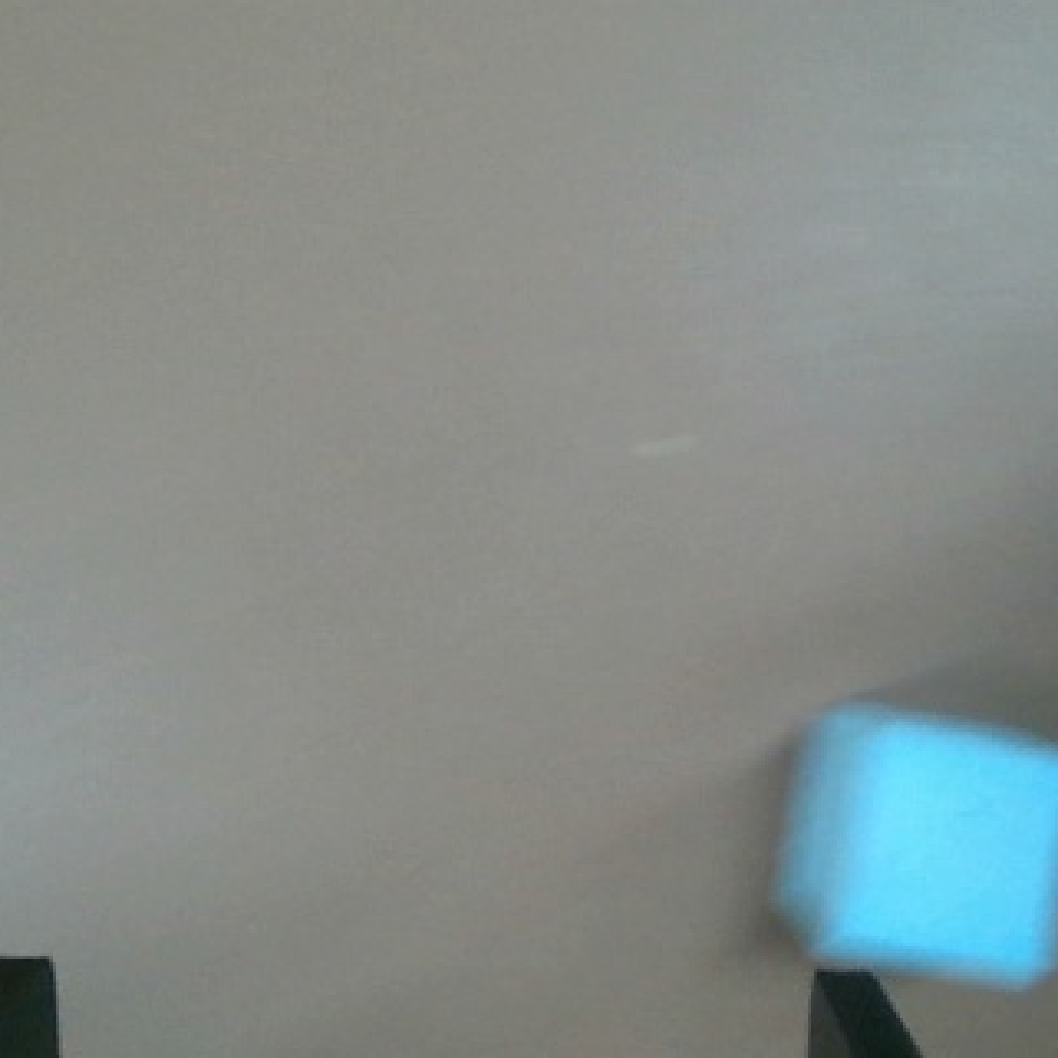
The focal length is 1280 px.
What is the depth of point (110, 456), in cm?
40.7
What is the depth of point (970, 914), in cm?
34.6
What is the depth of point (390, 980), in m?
0.40
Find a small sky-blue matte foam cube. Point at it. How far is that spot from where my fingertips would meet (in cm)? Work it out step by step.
Where the fingertips would meet: at (434, 1040), depth ~ 16.4 cm
Small sky-blue matte foam cube: at (934, 838), depth ~ 34.8 cm
Forward = object depth - fingertip depth = 34.8 - 16.4 = 18.4 cm
Right of the fingertips ~ 12.5 cm
Down from the fingertips ~ 1.4 cm
Straight-line distance = sqrt(forward**2 + right**2 + down**2) = sqrt(18.4**2 + 12.5**2 + 1.4**2) = 22.3 cm
